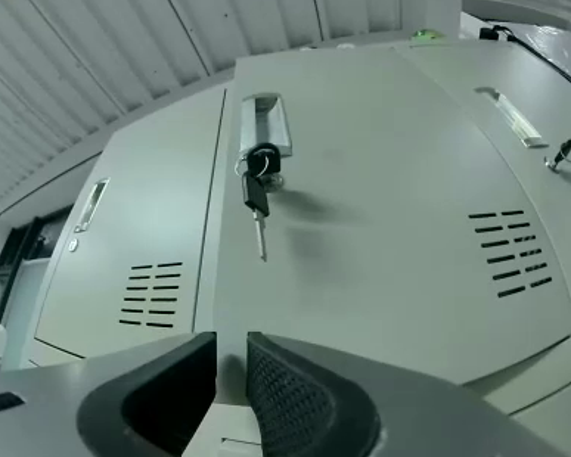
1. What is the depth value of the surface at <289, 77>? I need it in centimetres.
23.7
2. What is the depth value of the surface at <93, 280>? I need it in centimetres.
18.8
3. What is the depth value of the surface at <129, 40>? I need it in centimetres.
85.3
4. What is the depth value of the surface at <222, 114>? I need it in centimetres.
29.4
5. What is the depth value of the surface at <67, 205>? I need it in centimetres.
159.0
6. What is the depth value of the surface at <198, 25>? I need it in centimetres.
91.1
